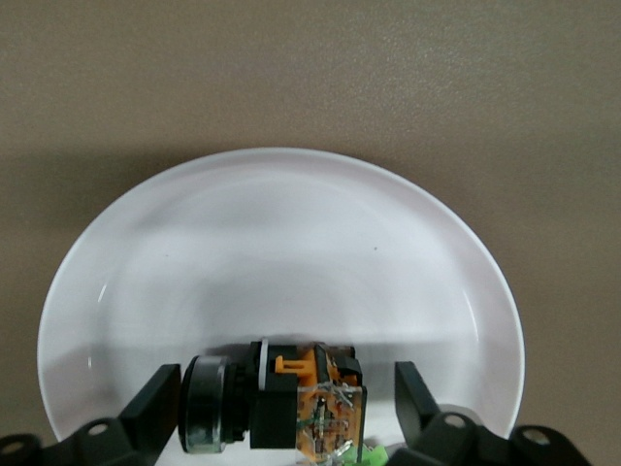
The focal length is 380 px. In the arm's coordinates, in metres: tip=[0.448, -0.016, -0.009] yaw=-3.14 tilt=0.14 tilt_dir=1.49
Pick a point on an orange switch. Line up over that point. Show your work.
Orange switch: pixel (277, 396)
Going straight down, the gripper lands at: (287, 371)
Offset right in the picture ≈ -0.001 m
Offset up in the picture ≈ 0.013 m, ignoring height (the point only appears below the landing spot because of the viewpoint)
Picture right, in the arm's axes = (cos(yaw), sin(yaw)) = (cos(-3.14), sin(-3.14)) = (-1.000, -0.002)
Picture up, in the arm's axes = (-sin(yaw), cos(yaw)) = (0.002, -1.000)
Move = offset right × picture right + offset up × picture up = -0.001 × (-1.000, -0.002) + 0.013 × (0.002, -1.000) = (0.001, -0.013) m
New position = tip + move = (0.448, -0.016) + (0.001, -0.013) = (0.449, -0.029) m
Distance to move = √(0.001² + (-0.013)²) = 0.013 m
Lined up before moving (within 0.02 m)? 0.013 < 0.02, so yes
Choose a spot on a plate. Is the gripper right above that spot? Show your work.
Plate: pixel (291, 243)
Going straight down, the gripper lands at: (287, 371)
Offset right in the picture ≈ 0.004 m
Offset up in the picture ≈ 0.059 m
Picture right, in the arm's axes = (cos(yaw), sin(yaw)) = (cos(-3.14), sin(-3.14)) = (-1.000, -0.002)
Picture up, in the arm's axes = (-sin(yaw), cos(yaw)) = (0.002, -1.000)
Move = offset right × picture right + offset up × picture up = 0.004 × (-1.000, -0.002) + 0.059 × (0.002, -1.000) = (-0.004, -0.059) m
New position = tip + move = (0.448, -0.016) + (-0.004, -0.059) = (0.444, -0.075) m
Distance to move = √((-0.004)² + (-0.059)²) = 0.059 m
Lined up (within 0.02 m)? 0.059 ≥ 0.02, so no
